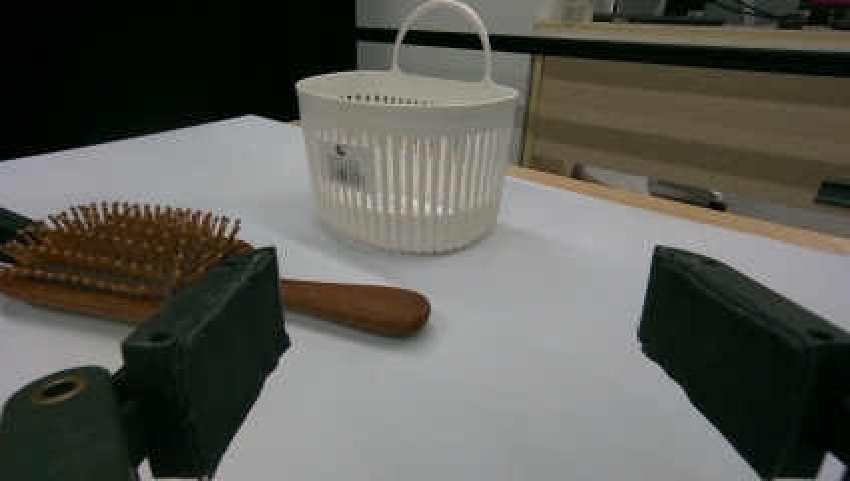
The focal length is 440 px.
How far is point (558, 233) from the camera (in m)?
0.335
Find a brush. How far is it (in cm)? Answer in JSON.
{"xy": [107, 257], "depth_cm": 23.3}
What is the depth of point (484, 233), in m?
0.317
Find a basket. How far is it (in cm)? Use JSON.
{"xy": [407, 133], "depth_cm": 25.4}
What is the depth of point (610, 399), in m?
0.190
